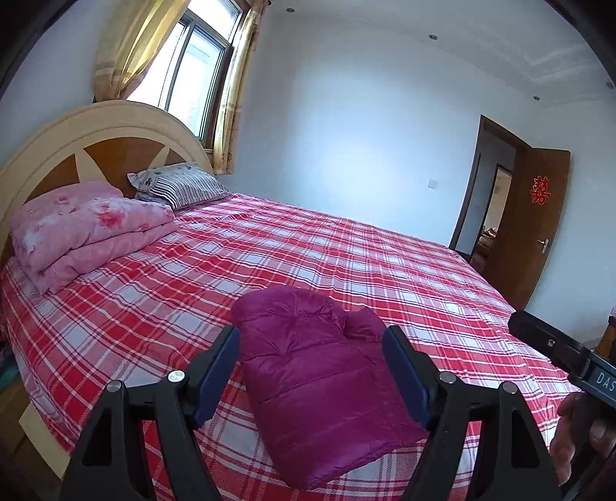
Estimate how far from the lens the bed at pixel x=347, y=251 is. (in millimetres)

Approximately 931 mm.

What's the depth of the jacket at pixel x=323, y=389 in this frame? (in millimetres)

Approximately 245 mm.

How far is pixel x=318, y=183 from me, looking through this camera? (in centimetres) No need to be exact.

Approximately 231 cm.

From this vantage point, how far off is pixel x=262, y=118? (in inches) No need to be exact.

Approximately 82 in.

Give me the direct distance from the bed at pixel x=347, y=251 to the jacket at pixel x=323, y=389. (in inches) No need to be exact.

Approximately 29 in.

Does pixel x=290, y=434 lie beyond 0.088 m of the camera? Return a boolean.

True

